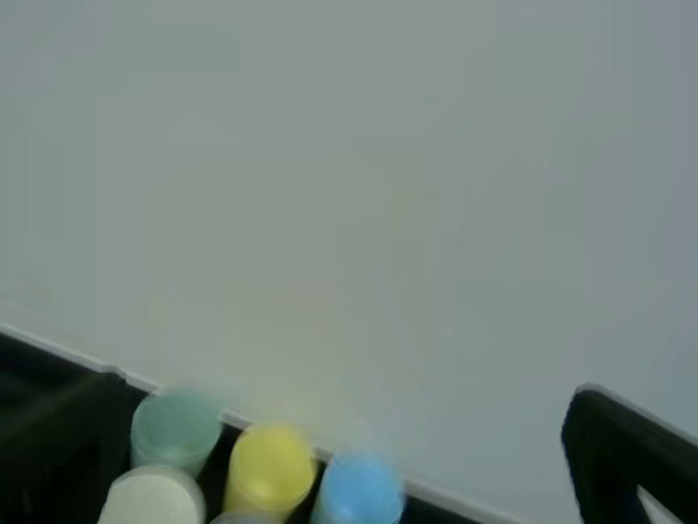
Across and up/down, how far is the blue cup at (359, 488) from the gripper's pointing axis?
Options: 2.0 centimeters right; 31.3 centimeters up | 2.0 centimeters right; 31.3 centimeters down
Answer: 2.0 centimeters right; 31.3 centimeters down
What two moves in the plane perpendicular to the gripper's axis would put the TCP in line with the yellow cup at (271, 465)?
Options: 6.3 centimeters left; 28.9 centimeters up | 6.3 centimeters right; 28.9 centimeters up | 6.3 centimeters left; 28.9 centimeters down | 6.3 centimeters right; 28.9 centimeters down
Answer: 6.3 centimeters left; 28.9 centimeters down
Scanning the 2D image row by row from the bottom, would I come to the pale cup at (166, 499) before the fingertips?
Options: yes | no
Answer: yes
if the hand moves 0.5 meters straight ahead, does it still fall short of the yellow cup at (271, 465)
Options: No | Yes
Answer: No
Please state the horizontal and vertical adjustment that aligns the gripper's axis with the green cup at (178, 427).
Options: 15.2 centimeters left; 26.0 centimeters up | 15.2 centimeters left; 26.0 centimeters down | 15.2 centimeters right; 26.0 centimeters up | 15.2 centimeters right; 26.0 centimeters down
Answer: 15.2 centimeters left; 26.0 centimeters down
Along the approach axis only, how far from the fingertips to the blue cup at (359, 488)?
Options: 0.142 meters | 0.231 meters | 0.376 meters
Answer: 0.231 meters
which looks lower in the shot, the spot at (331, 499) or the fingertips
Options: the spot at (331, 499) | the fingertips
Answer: the spot at (331, 499)
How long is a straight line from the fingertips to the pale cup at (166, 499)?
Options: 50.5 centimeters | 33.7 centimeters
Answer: 33.7 centimeters
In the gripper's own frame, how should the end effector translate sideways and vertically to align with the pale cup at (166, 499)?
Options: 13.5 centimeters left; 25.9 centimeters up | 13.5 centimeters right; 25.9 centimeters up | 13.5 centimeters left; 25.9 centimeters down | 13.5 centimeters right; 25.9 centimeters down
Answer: 13.5 centimeters left; 25.9 centimeters down
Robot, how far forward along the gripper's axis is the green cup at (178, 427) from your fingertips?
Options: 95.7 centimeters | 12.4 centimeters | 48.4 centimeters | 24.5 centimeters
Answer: 24.5 centimeters
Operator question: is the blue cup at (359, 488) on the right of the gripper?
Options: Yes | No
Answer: Yes
